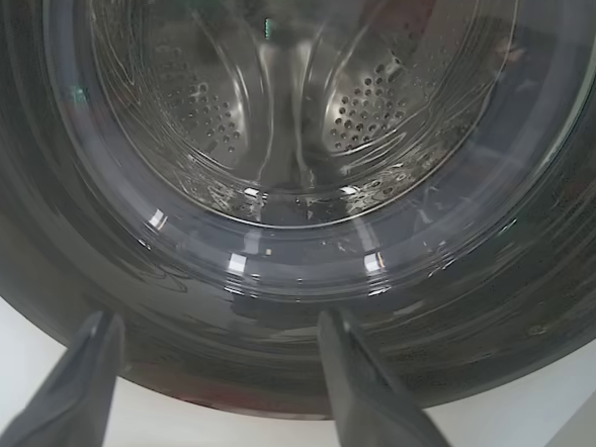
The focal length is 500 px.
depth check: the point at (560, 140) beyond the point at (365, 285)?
No
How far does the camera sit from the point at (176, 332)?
354 millimeters
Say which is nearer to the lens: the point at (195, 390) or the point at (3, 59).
The point at (3, 59)
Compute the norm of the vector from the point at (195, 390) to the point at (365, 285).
154 millimeters
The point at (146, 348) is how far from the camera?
356 millimeters
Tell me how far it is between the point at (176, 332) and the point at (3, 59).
213 millimeters
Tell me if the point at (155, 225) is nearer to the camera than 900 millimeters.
Yes
